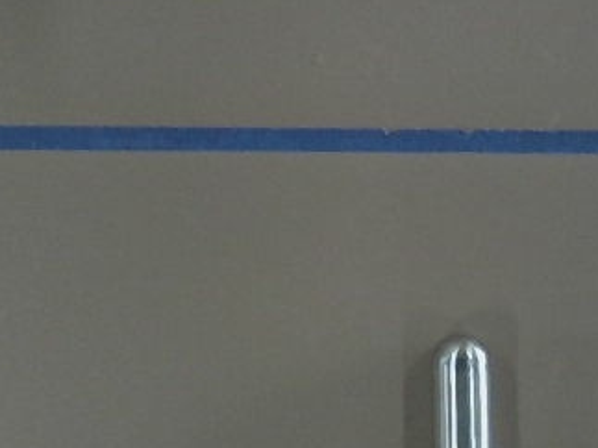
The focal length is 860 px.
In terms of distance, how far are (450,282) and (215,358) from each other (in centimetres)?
9.7

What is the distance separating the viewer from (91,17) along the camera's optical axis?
32.8cm

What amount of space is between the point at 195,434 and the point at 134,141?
0.386 ft

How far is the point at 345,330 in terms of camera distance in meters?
0.336

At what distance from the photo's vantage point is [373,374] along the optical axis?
33.8cm

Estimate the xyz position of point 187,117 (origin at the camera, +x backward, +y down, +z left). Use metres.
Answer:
(-0.331, -0.040, 0.041)

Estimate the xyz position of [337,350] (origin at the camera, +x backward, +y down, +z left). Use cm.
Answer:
(-33.7, 5.0, -1.5)

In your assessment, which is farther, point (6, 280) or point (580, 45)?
point (6, 280)

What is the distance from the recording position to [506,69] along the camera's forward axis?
1.052 ft

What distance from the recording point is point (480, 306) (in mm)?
331

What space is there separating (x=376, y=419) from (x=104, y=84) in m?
0.166

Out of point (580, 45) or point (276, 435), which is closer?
point (580, 45)

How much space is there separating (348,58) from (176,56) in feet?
0.209

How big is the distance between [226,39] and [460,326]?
140 millimetres

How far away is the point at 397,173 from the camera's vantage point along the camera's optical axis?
1.074 ft

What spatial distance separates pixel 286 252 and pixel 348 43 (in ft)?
0.269

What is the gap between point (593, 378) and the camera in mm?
332

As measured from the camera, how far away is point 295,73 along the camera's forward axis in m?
0.326

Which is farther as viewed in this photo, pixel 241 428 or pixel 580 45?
pixel 241 428

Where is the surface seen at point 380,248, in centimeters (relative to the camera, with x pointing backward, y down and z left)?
(-33.1, 1.0, -3.1)

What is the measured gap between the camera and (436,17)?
0.320 metres
